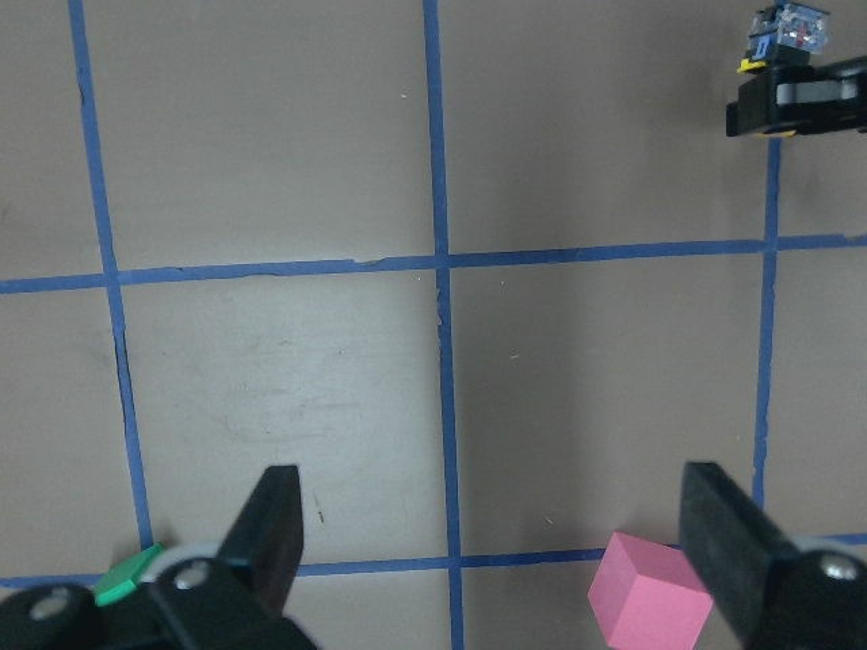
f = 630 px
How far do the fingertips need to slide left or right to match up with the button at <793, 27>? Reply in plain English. My estimate is 17.4 cm to the right.
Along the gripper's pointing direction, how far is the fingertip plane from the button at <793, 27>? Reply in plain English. 22.6 cm forward.
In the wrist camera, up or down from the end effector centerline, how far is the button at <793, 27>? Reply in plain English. Offset is 15.8 cm up.
